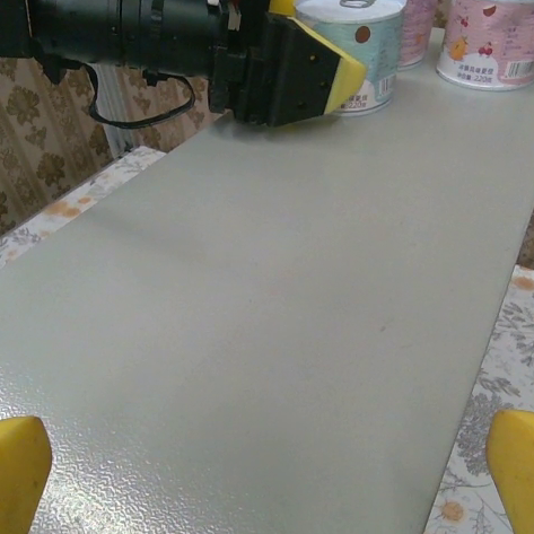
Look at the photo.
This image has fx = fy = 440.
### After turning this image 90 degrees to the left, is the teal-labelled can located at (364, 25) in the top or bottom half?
top

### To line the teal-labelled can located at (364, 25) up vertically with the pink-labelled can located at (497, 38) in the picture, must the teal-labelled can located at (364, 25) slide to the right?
yes

